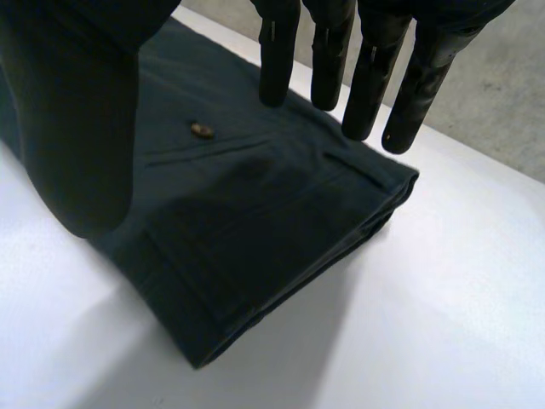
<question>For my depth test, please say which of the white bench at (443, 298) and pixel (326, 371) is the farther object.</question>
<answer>The white bench at (443, 298)</answer>
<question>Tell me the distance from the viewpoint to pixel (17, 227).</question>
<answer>15.8 centimeters</answer>
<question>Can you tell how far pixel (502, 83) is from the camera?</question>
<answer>58.8 centimeters</answer>
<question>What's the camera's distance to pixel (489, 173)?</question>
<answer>54.0 centimeters</answer>
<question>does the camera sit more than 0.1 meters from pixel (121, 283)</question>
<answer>Yes</answer>
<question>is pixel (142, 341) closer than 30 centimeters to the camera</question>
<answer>Yes</answer>
